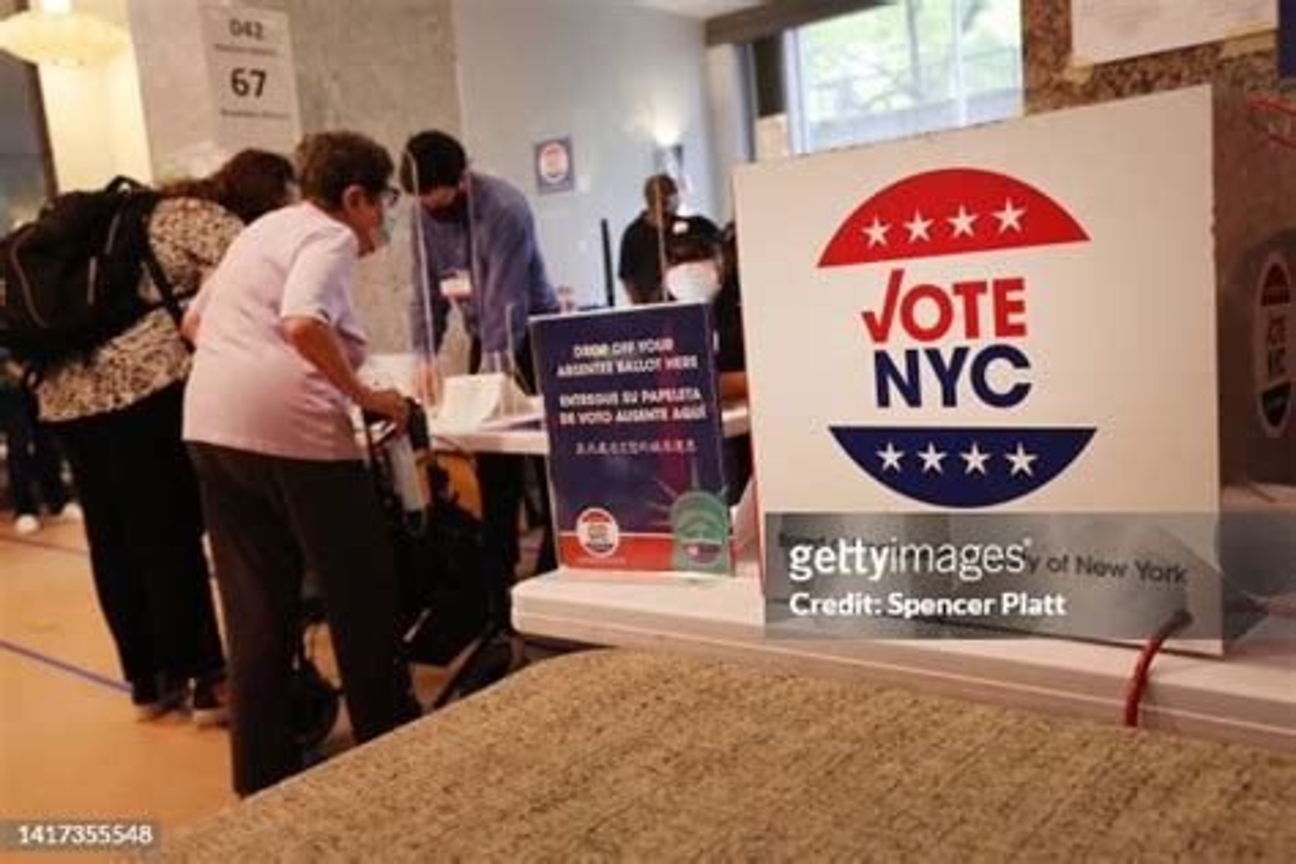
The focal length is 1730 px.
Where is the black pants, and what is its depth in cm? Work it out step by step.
Position in the image: (269, 597)
Endpoints: (285, 460), (299, 769)
Apparent size = sqrt((299 - 285)^2 + (769 - 460)^2) = 309 px
Actual size ≈ 69.7 cm
Depth = focal length * actual size / apparent size = 1730 * 69.7 / 309 = 390.2 cm
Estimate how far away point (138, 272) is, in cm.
430.4
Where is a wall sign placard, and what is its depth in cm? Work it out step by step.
Position in the image: (635, 438)
Endpoints: (613, 313), (657, 570)
Apparent size = sqrt((657 - 613)^2 + (570 - 313)^2) = 261 px
Actual size ≈ 31.8 cm
Depth = focal length * actual size / apparent size = 1730 * 31.8 / 261 = 210.8 cm
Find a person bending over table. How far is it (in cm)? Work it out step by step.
Position in the image: (299, 455)
Endpoints: (293, 772), (310, 138)
Apparent size = sqrt((310 - 293)^2 + (772 - 138)^2) = 634 px
Actual size ≈ 139.0 cm
Depth = focal length * actual size / apparent size = 1730 * 139.0 / 634 = 379.3 cm
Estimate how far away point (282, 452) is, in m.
3.714
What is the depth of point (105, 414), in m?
4.354
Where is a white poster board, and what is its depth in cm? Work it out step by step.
Position in the image: (993, 367)
Endpoints: (879, 635), (1108, 105)
Apparent size = sqrt((1108 - 879)^2 + (635 - 105)^2) = 577 px
Actual size ≈ 62.1 cm
Depth = focal length * actual size / apparent size = 1730 * 62.1 / 577 = 186.2 cm
